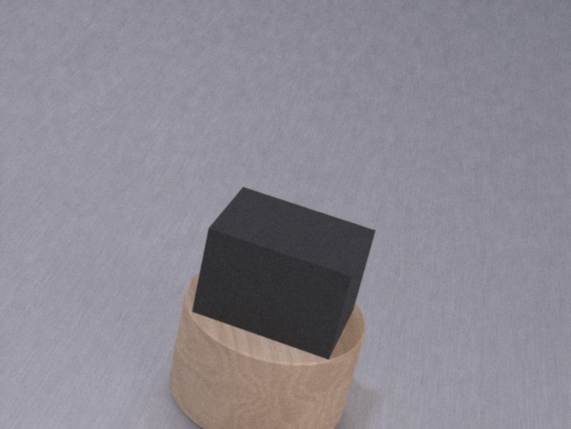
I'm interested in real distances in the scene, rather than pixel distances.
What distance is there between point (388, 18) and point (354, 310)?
0.378 metres

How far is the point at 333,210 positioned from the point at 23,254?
127mm

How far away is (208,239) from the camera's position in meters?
0.294

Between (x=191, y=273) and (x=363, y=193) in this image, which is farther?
(x=363, y=193)

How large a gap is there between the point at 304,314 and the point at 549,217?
0.209 metres

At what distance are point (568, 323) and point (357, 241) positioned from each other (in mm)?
131

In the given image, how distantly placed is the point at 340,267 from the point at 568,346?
13.2 centimetres

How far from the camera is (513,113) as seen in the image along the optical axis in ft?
1.877

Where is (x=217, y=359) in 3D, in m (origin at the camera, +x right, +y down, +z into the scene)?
(-0.018, 0.038, 0.298)

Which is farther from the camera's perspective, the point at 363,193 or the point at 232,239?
the point at 363,193

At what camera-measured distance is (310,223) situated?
306mm

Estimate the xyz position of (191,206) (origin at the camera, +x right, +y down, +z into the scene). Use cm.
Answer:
(-3.5, -0.3, 41.8)

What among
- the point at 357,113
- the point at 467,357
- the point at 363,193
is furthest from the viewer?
the point at 357,113

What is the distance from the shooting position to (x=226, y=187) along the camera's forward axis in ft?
1.434

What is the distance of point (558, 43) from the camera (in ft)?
2.283

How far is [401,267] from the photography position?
1.346ft

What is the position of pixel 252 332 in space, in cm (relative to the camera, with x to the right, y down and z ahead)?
(-0.9, 3.2, 30.2)

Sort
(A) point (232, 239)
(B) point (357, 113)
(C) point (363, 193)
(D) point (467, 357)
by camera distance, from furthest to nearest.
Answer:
1. (B) point (357, 113)
2. (C) point (363, 193)
3. (D) point (467, 357)
4. (A) point (232, 239)

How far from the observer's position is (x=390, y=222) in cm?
44.0

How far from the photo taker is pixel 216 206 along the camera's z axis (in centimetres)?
42.2

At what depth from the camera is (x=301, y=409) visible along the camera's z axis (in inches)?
11.91
